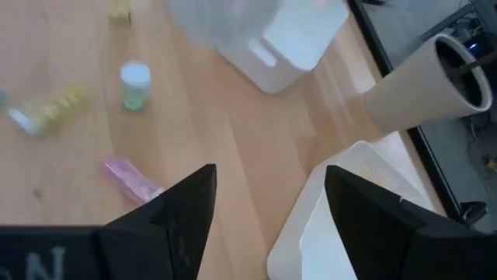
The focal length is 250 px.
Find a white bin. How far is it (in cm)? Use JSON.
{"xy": [324, 261], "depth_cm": 32.6}
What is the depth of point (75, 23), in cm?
29.5
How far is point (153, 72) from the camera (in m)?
0.317
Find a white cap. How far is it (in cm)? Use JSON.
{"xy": [135, 71], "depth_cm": 24.1}
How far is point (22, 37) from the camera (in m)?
0.264
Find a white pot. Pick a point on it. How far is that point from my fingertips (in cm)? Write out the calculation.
Where the fingertips would meet: pixel (272, 183), depth: about 10.9 cm
White pot: pixel (415, 97), depth: about 38.4 cm
Ahead = object depth - fingertip depth = 38.4 - 10.9 = 27.5 cm
Right of the fingertips: about 24.6 cm
Down from the fingertips: about -8.4 cm
Straight-line distance = sqrt(ahead^2 + right^2 + down^2) = sqrt(27.5^2 + 24.6^2 + (-8.4)^2) = 37.8 cm
